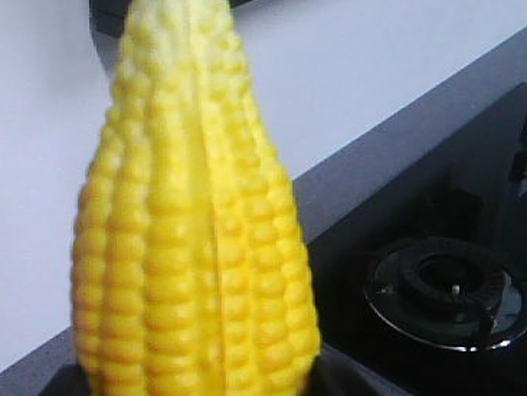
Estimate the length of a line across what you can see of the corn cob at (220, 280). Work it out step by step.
True size ≈ 3.8 cm
Edges: (72, 281), (311, 280)
Size in pixels = √((311 − 72)² + (281 − 280)²) = 239 px
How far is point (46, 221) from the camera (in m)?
0.598
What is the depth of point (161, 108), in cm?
10.1
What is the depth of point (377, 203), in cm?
82.7
